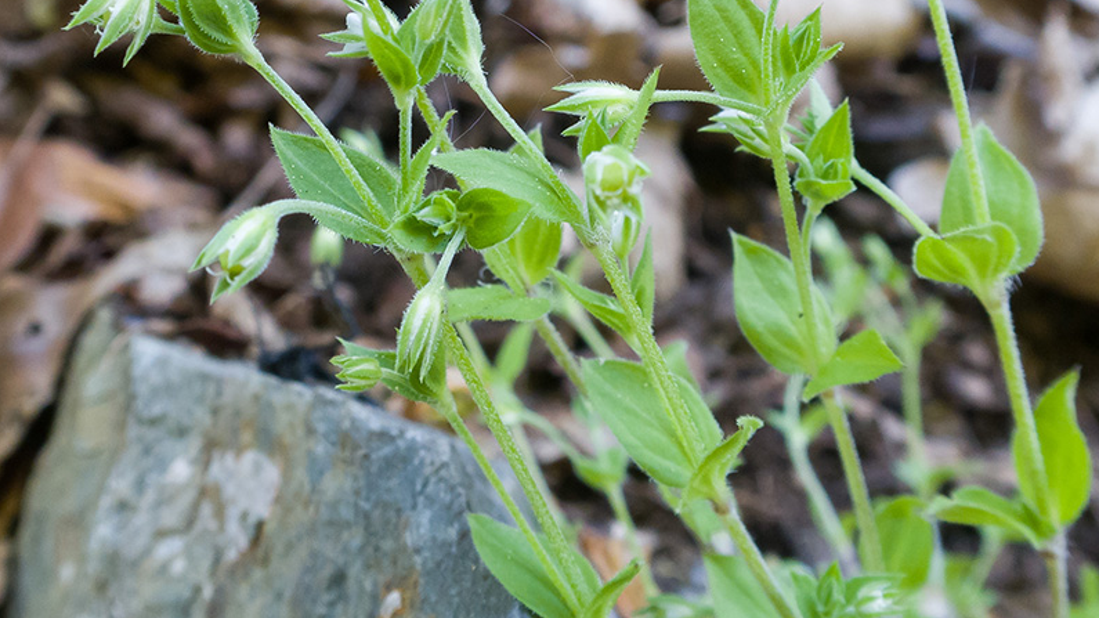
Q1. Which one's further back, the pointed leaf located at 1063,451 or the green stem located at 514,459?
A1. pointed leaf

